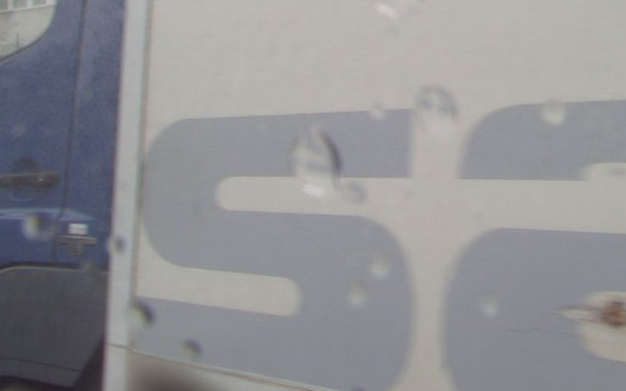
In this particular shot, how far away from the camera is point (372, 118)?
1.36 meters

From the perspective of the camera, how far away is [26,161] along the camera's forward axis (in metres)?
2.17

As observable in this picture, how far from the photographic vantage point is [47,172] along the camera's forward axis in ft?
6.85

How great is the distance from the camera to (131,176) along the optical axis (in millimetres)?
1928

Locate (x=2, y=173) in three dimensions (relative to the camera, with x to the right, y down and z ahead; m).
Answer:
(-0.83, -0.06, 2.23)

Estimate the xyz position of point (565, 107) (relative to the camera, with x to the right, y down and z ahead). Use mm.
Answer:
(370, -123, 1140)

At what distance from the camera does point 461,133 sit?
5.09 feet

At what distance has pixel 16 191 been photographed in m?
2.20

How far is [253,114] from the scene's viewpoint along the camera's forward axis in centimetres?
141

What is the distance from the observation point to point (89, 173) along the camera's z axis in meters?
2.00

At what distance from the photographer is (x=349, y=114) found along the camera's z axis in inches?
64.2

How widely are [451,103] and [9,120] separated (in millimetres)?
1445

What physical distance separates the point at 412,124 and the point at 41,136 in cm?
106

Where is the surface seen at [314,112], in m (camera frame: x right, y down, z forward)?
(0.00, -0.17, 1.68)
